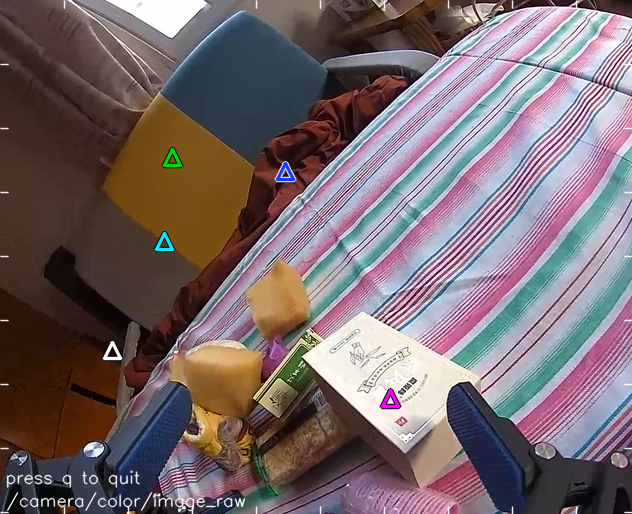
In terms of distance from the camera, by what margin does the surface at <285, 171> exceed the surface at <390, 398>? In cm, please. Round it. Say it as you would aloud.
forty-four centimetres

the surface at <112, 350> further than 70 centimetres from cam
yes

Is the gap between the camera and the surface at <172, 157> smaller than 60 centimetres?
no

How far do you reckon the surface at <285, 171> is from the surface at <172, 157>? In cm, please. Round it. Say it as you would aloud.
fifty-four centimetres

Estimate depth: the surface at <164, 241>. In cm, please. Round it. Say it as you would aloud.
one hundred four centimetres

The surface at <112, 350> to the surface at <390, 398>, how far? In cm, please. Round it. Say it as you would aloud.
one hundred sixty-one centimetres

